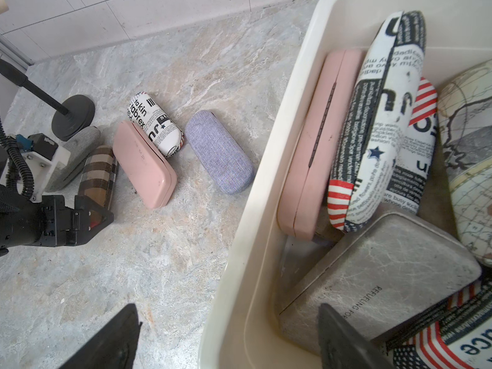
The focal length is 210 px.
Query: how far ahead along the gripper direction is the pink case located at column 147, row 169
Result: Approximately 10.3 in
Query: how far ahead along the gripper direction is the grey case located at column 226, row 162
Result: Approximately 9.6 in
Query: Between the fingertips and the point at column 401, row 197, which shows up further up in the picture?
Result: The point at column 401, row 197
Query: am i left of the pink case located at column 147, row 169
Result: No
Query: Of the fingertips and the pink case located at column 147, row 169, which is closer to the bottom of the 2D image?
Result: The fingertips
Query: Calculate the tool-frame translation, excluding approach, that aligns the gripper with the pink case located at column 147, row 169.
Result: 5.1 in to the left; 1.3 in down
